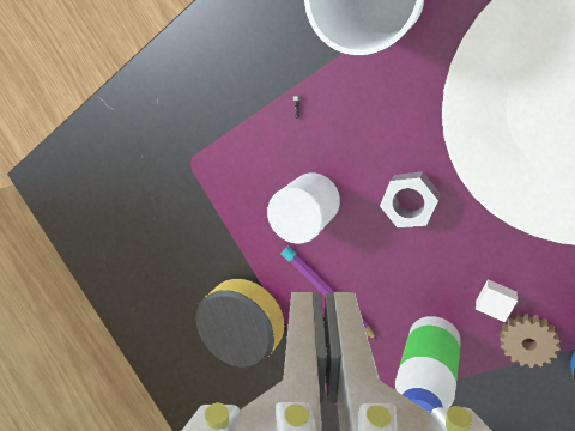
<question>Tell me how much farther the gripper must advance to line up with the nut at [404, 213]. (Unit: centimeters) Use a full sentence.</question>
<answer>Depth-wise, along the approach, the nut at [404, 213] lies in front of the fingers by 23.7 cm.</answer>
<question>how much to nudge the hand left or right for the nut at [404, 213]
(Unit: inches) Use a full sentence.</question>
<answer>Measured sideways from the fingers, the position of the nut at [404, 213] is 3.4 in to the right.</answer>
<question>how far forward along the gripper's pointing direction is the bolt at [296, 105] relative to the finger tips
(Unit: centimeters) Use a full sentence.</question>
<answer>Projected onto the approach axis, the distance from the fingertips to the bolt at [296, 105] comes to 29.5 cm.</answer>
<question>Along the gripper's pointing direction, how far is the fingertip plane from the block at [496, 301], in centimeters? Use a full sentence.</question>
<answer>The block at [496, 301] lies ahead of the gripper tips, along the gripper axis, by 19.3 cm.</answer>
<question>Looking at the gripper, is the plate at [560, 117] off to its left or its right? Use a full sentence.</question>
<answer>To reach the plate at [560, 117], the hand has to go right.</answer>
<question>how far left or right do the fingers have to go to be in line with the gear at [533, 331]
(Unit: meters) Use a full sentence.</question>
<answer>Lining my fingers up with the gear at [533, 331] takes a sideways move of 0.186 m to the right.</answer>
